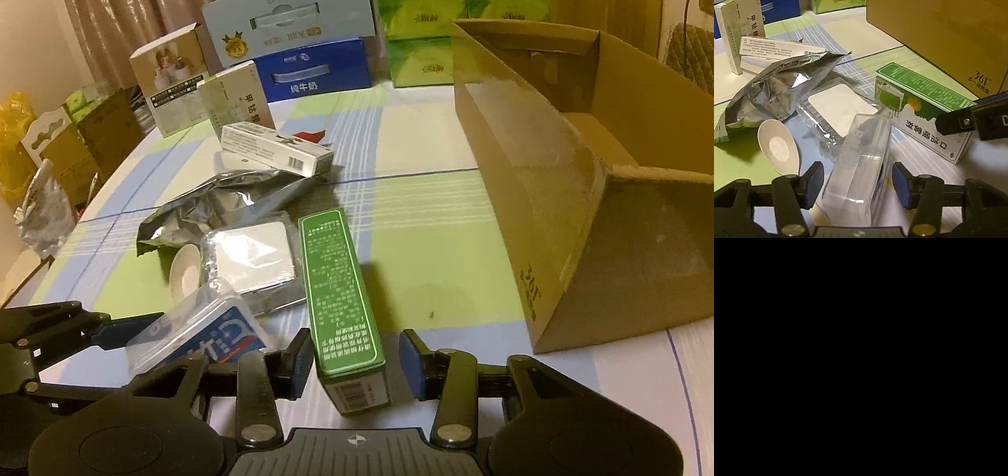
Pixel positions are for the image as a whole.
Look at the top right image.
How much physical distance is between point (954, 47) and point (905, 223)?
0.25 meters

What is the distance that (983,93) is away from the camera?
0.28 m

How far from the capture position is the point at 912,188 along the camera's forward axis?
0.333 feet

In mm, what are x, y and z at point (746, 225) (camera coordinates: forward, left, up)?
(58, 36, -34)

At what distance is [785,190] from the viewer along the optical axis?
0.09m

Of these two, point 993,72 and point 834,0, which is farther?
point 834,0

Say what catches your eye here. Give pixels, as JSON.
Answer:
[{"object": "clear plastic case", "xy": [858, 169]}]

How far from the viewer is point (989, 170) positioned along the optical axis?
205 mm

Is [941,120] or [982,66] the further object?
[982,66]

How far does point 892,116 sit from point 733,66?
0.881 ft

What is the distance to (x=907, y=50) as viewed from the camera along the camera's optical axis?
1.262 feet

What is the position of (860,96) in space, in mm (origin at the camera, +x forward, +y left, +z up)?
(244, 0, 24)

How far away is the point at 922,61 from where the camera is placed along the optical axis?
1.176ft

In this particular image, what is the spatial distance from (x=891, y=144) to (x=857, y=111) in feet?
0.16

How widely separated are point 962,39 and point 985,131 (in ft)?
0.65

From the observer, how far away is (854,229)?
62mm

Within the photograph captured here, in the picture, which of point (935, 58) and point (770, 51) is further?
point (935, 58)

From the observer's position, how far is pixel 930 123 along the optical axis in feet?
0.68
